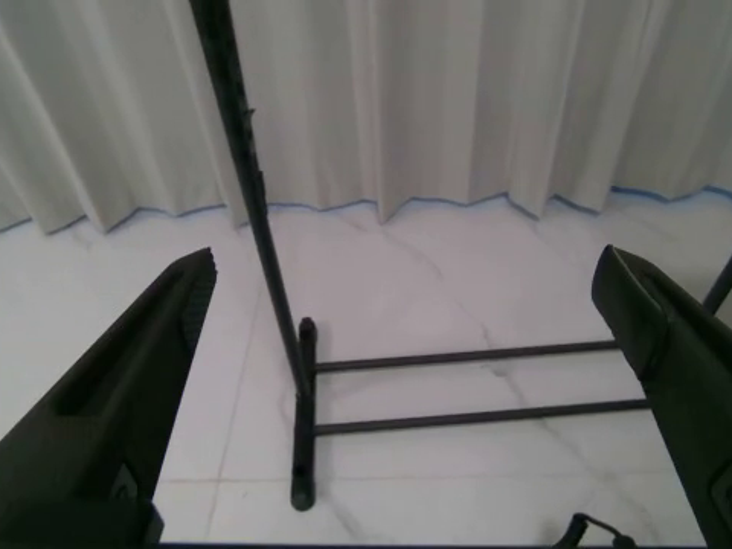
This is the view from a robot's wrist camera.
- pixel column 26, row 235 camera depth: 144.1 centimeters
- pixel column 539, row 69 camera depth: 117.3 centimeters
- pixel column 188, row 150 camera depth: 133.3 centimeters
- pixel column 543, row 258 camera depth: 126.9 centimeters
- pixel column 683, row 520 camera depth: 77.9 centimeters
